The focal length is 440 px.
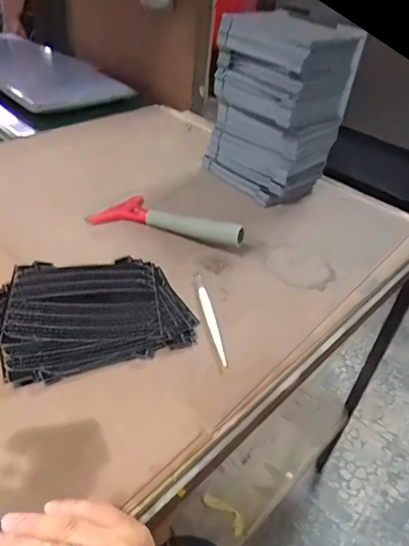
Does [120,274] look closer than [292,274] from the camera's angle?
Yes

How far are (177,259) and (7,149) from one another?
0.42 metres

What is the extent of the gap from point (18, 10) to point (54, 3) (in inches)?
11.02

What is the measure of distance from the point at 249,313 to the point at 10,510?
301 millimetres

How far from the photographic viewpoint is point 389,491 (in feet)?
3.60

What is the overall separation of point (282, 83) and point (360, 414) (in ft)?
3.14

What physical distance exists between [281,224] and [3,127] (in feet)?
2.10

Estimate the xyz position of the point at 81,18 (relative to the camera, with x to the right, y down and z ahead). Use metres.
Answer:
(-0.343, -0.713, 1.224)

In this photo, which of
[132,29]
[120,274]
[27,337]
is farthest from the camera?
[132,29]

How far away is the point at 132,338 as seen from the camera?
1.439ft

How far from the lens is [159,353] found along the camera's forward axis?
1.434 feet

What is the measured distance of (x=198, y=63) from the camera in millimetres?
1010

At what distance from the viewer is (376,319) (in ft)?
4.33

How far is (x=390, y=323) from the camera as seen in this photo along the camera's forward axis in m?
0.91

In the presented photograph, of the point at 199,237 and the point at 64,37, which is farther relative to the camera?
the point at 64,37

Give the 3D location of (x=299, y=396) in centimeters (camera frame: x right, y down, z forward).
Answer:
(21.3, 27.7, 98.2)

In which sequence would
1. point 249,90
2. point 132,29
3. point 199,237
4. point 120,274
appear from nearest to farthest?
point 120,274 < point 199,237 < point 249,90 < point 132,29

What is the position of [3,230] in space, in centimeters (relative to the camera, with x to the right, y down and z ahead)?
(-25.9, -5.5, 56.3)

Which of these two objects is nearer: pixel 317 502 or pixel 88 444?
pixel 88 444

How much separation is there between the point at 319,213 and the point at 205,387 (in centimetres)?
49.1

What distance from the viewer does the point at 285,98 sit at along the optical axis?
63.0 cm

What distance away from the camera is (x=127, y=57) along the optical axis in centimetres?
117.2

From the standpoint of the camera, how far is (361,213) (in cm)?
72.7
